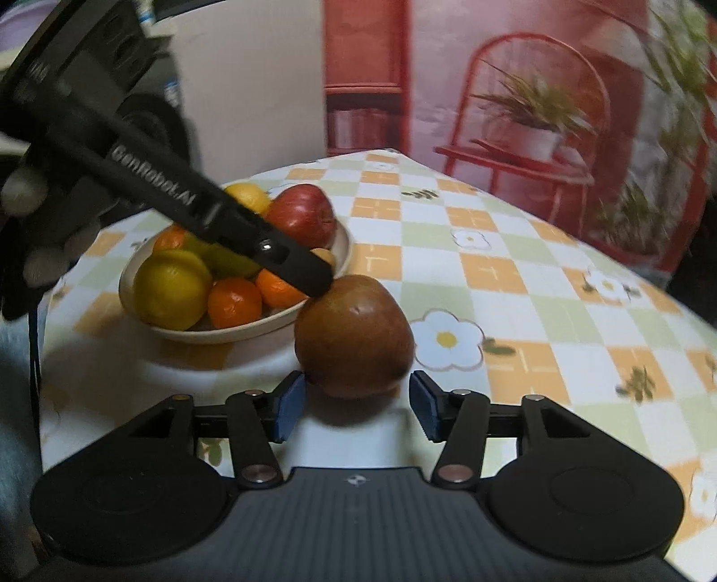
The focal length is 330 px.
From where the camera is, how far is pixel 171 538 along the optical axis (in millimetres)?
35

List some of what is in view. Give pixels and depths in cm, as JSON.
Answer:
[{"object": "brown apple", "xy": [354, 333], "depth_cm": 12.6}, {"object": "red apple", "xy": [307, 210], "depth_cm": 23.7}, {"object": "checked tablecloth", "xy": [515, 277], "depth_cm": 27.1}, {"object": "lemon", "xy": [173, 289], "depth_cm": 17.7}]

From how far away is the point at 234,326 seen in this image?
0.19 m

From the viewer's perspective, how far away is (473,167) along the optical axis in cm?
76.6

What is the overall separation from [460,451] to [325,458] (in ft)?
0.35

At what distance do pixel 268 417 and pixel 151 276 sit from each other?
0.451 feet

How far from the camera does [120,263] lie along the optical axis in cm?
28.7

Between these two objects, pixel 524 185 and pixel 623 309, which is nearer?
pixel 623 309

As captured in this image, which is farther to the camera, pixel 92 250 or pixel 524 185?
pixel 524 185

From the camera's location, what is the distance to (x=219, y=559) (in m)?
0.03

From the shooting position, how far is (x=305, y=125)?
1.03 meters

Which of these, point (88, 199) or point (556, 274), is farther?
point (556, 274)

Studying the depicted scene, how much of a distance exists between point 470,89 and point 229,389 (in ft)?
2.56

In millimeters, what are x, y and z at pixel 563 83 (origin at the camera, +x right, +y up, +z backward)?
(500, 509, -569)

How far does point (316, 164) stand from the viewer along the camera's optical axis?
1.654ft

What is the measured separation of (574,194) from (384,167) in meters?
0.61

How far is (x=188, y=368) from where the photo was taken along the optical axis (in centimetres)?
19.0

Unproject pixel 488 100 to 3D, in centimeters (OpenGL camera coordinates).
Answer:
(31.1, 45.9, -64.8)
